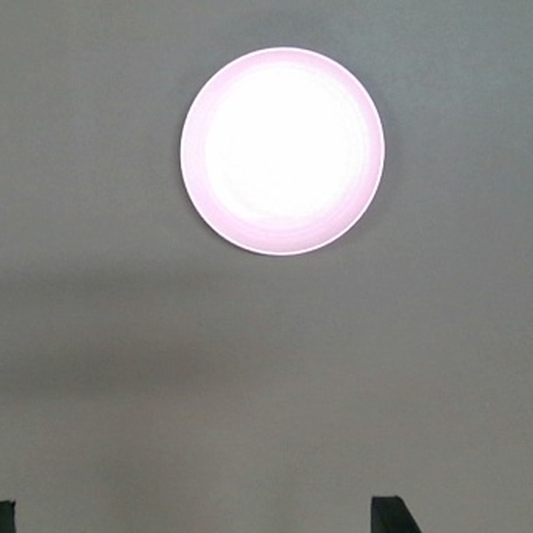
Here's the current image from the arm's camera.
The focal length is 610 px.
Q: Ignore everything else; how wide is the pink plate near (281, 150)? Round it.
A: About 20 centimeters, judging by the image.
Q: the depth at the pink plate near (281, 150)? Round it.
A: Approximately 60 centimeters.
